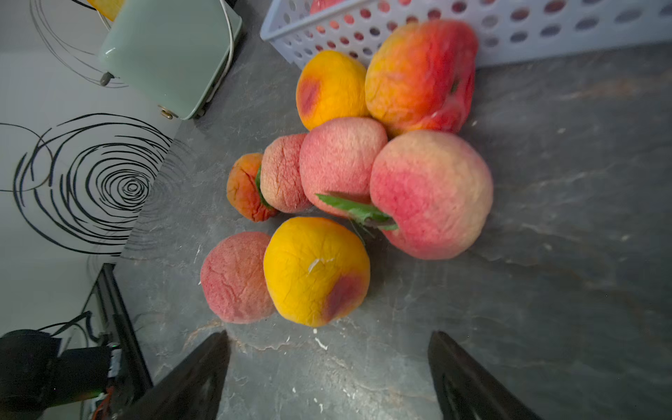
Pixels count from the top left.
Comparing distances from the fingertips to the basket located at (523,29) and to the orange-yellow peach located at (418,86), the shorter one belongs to the orange-yellow peach.
